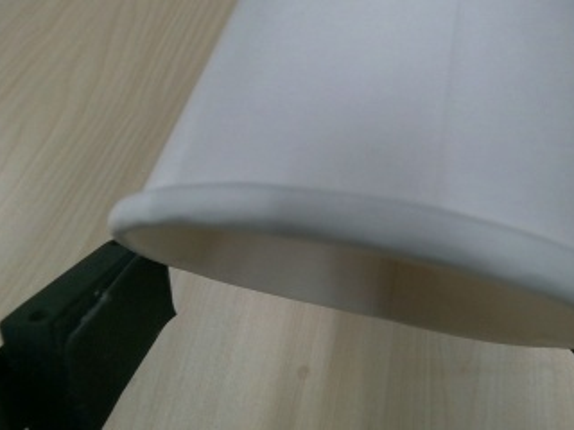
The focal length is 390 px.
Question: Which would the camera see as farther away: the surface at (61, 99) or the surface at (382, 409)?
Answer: the surface at (61, 99)

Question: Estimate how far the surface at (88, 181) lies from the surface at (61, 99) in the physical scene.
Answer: approx. 0.082 m

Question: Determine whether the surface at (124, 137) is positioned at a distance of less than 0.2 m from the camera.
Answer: no

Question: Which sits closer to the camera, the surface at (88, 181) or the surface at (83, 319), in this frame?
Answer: the surface at (83, 319)

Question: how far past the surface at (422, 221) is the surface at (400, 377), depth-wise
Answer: approx. 0.155 m

